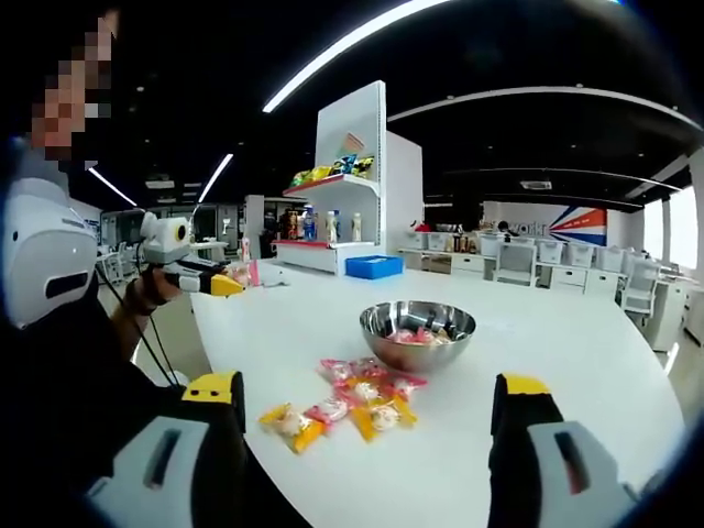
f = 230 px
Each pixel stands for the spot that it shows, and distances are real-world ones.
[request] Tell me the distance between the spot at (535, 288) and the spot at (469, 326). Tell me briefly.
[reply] About 81.0cm apart.
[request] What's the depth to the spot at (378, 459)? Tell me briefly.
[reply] 18.5cm, roughly.
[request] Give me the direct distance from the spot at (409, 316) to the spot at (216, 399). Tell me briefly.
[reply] Looks like 42.1cm.
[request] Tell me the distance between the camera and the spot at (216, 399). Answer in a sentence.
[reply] The spot at (216, 399) sits about 6.6cm away.
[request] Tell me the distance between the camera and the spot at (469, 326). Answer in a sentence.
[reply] It's 36.1cm away.
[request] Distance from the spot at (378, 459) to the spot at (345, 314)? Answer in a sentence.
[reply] I get 47.8cm.
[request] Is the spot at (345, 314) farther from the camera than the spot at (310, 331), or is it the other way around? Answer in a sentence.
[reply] My answer is the spot at (345, 314).
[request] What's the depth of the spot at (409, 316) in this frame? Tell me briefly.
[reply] 45.5cm from the camera.
